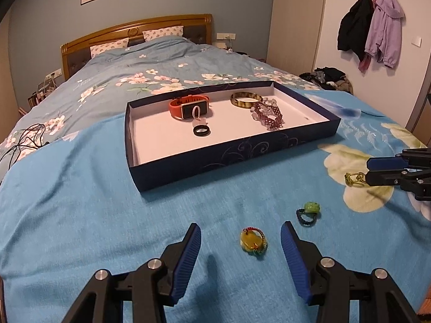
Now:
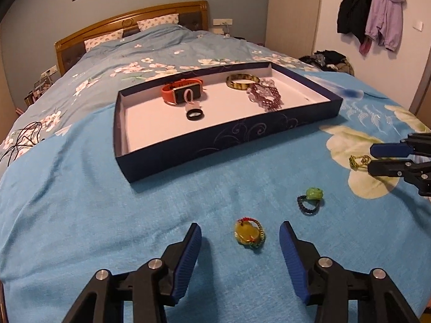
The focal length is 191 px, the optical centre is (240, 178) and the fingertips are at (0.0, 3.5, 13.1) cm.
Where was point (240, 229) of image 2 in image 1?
[245, 237]
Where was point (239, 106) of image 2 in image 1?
[243, 124]
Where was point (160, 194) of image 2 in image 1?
[170, 204]
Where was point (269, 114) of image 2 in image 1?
[272, 133]
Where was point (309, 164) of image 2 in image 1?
[307, 180]
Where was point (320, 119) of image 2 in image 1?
[319, 138]
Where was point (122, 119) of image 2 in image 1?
[131, 131]
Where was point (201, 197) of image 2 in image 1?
[209, 208]
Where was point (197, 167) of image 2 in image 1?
[204, 181]
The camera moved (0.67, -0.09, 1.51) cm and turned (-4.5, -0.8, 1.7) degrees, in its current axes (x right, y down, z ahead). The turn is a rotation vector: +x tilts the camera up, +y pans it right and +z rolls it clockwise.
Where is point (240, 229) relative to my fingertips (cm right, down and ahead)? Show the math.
Match in image 1: (245, 237)
Lens distortion: small
Without the rotation = (245, 237) rotated by (4.5, 0.8, -1.7) degrees = (249, 221)
Shift in x = 249 - 240 = 9 px, too small to triangulate
Depth ≈ 12.6 cm
Right of the camera = (x - centre x) · depth / focal length = (240 - 240) · 12.6 / 191 = 0.0 cm
Down from the camera = (y - centre y) · depth / focal length = (229 - 178) · 12.6 / 191 = 3.4 cm
Offset = (right, down, depth) - fingertips = (0.0, 3.4, 12.6) - (0.0, 3.5, 13.1) = (0.0, -0.1, -0.5) cm
Between the fingers? yes
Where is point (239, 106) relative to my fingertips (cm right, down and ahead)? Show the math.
Match in image 1: (243, 124)
Lens distortion: small
Without the rotation = (243, 124) rotated by (4.5, 0.8, -1.7) degrees = (244, 107)
Shift in x = 244 - 239 = 5 px, too small to triangulate
Depth ≈ 25.3 cm
Right of the camera ≈ -0.1 cm
Down from the camera ≈ -9.9 cm
Offset = (right, down, depth) - fingertips = (-0.1, -9.9, 25.3) - (0.0, 3.5, 13.1) = (-0.1, -13.4, 12.2) cm
Between the fingers? no
